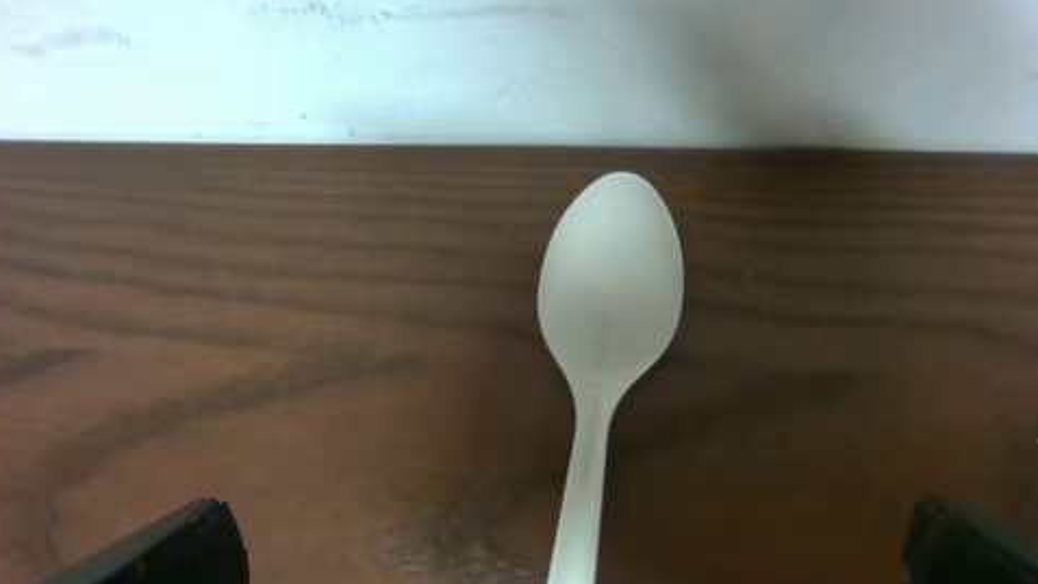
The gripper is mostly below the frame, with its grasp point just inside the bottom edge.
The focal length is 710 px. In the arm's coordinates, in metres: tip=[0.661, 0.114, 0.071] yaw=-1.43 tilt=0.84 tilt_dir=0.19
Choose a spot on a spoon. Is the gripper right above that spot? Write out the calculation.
Spoon: pixel (613, 261)
Where the gripper would land: (577, 576)
Error right in the image ≈ 0.010 m
Error up in the image ≈ 0.079 m
Image right, in the arm's axes = (cos(yaw), sin(yaw)) = (cos(-1.43), sin(-1.43)) = (0.140, -0.990)
Image up, in the arm's axes = (-sin(yaw), cos(yaw)) = (0.990, 0.140)
Move = error right × image right + error up × image up = 0.010 × (0.140, -0.990) + 0.079 × (0.990, 0.140) = (0.080, 0.001) m
Target = tip + move = (0.661, 0.114) + (0.080, 0.001) = (0.741, 0.115) m
Distance to move = √(0.080² + 0.001²) = 0.080 m
Lined up (within 0.02 m)? 0.080 ≥ 0.02, so no
